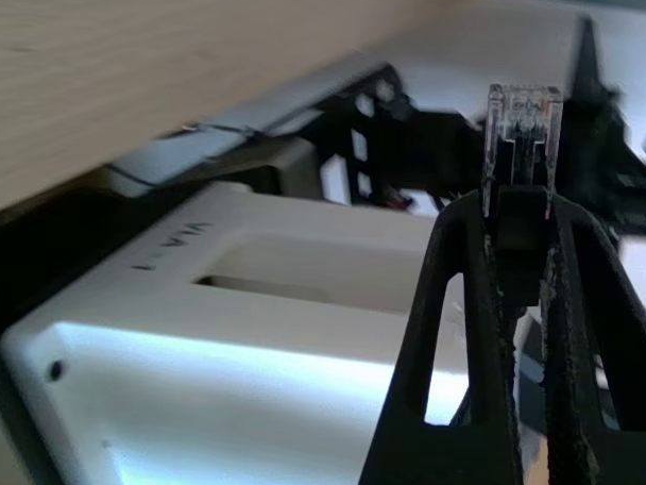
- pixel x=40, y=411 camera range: 39.4 cm
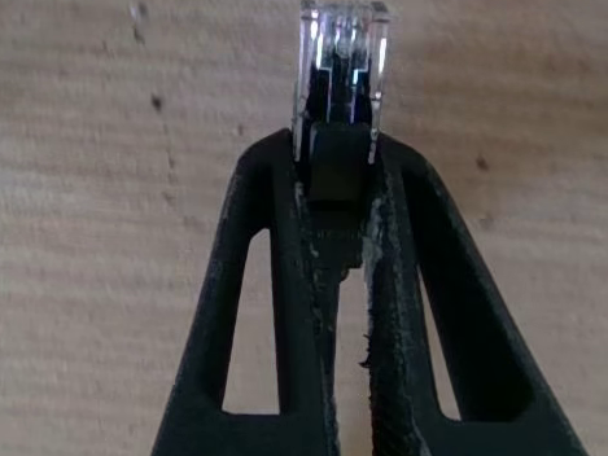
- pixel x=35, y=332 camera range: 15.9 cm
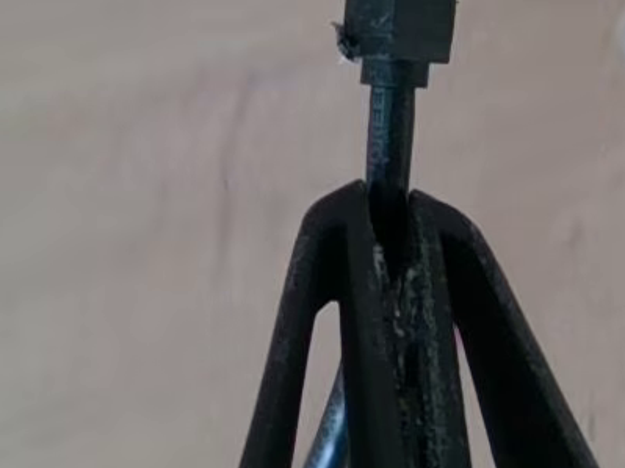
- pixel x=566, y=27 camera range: 19.2 cm
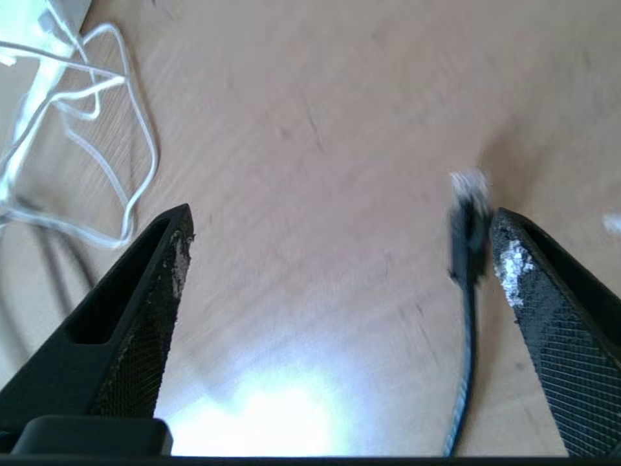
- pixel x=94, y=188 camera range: 32.4 cm
